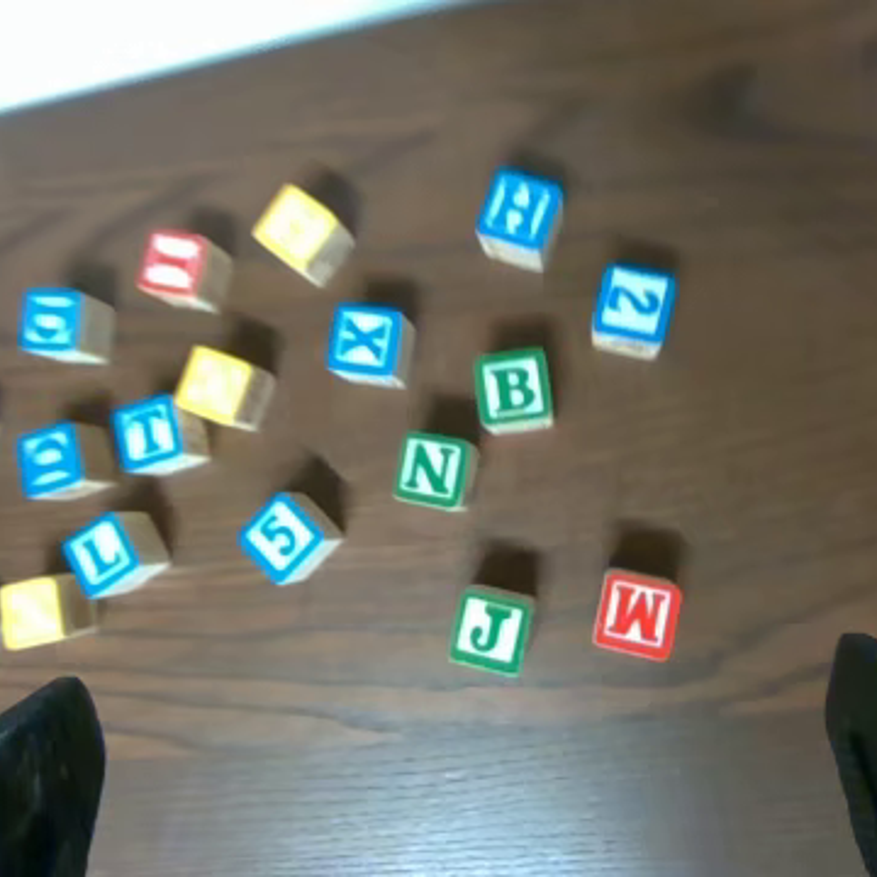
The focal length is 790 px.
Q: If image x increased to the left instead, would the x of the green picture cube seen at 490,632 minus the x of the blue-faced cube seen at 291,534 be negative or positive?
A: Negative
Q: Suppose the frame were flipped horizontally; would the green picture cube seen at 490,632 then be leftward of the yellow cube seen at 303,232?
A: Yes
